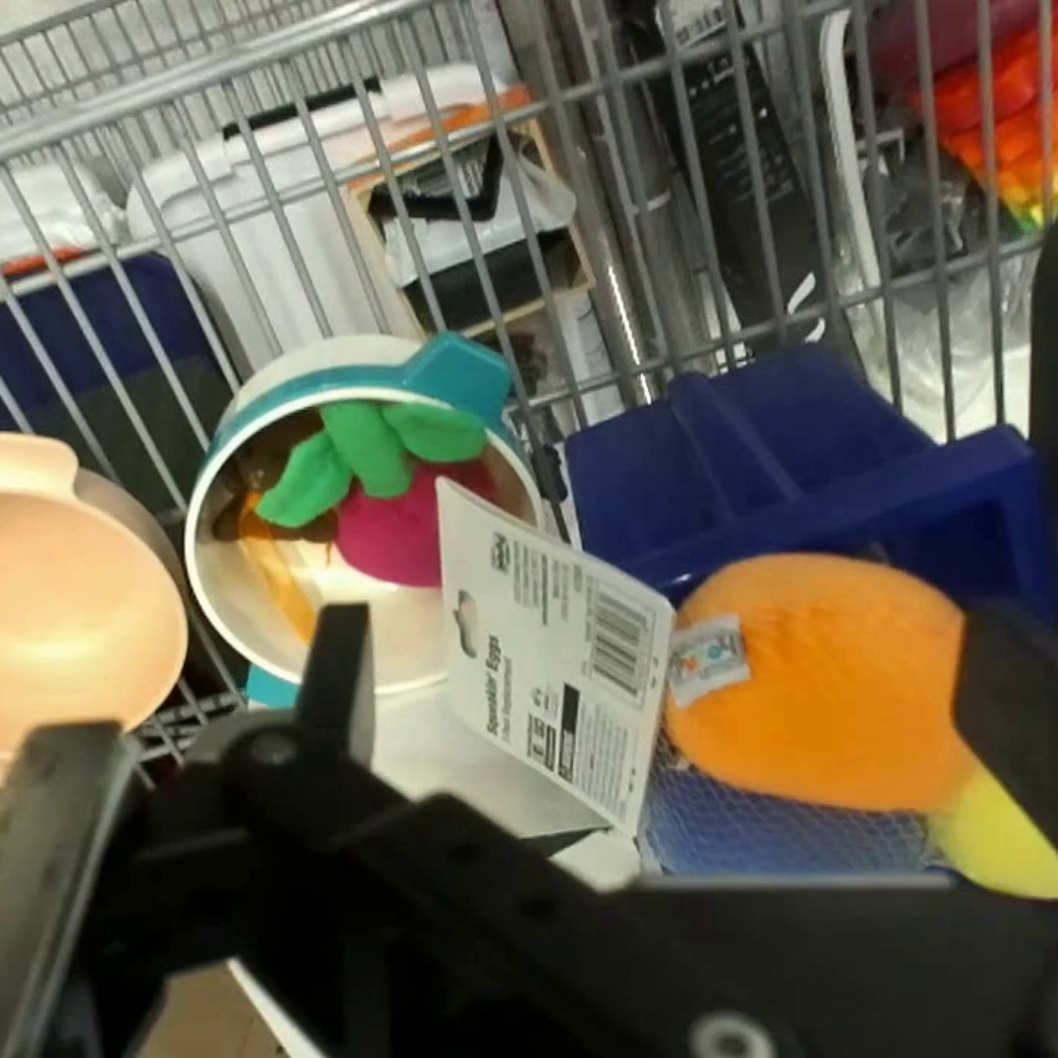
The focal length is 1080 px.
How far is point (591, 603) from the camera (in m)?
0.278
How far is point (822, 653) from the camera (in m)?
0.252
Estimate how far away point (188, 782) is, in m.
0.116
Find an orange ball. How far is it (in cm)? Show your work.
Pixel: (817, 685)
Opposite edges: (808, 802), (842, 558)
Apparent size = sqrt((842 - 808)**2 + (802 - 558)**2) = 246 px
True size ~ 6.1 cm
Depth = focal length * true size / apparent size = 1080 * 6.1 / 246 = 26.8 cm
